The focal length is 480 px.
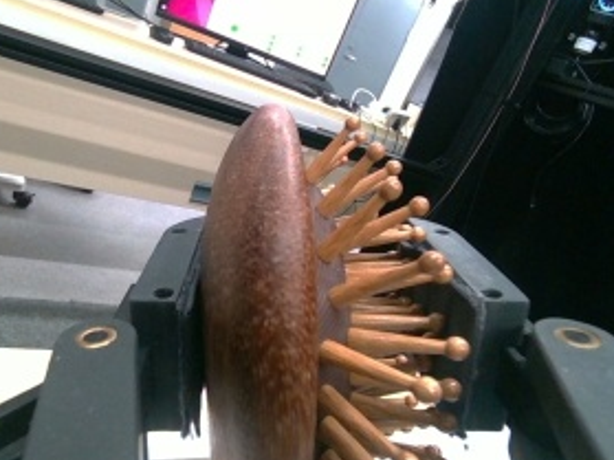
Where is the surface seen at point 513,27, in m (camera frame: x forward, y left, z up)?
(1.209, -0.497, 0.492)

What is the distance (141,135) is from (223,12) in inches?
21.22

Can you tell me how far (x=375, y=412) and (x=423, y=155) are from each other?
4.234 ft

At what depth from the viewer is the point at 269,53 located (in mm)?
1608

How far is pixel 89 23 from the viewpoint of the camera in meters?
1.038

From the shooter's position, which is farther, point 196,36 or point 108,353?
point 196,36

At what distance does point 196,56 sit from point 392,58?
4.401 metres

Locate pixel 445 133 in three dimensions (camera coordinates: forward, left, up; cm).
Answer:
(130.4, -36.2, 25.6)

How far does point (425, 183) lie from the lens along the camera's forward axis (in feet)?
4.333

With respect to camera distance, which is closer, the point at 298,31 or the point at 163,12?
the point at 163,12

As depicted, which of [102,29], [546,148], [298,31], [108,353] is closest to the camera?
[108,353]

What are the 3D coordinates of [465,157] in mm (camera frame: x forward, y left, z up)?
(1293, -409, 190)

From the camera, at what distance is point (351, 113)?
1.588m

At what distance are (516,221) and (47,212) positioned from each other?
153.7 centimetres

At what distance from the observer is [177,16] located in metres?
1.451

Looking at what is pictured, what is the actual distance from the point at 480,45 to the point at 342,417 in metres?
1.300

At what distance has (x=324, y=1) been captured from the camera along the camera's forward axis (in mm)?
1594

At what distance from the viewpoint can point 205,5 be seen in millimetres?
1465

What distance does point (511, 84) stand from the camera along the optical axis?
1.226m

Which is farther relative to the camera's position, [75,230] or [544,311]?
[75,230]

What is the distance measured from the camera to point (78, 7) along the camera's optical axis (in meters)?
1.200

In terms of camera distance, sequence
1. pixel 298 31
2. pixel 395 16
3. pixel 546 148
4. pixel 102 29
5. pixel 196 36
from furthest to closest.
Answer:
pixel 395 16 → pixel 298 31 → pixel 196 36 → pixel 546 148 → pixel 102 29

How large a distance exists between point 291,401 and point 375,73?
5.563 m
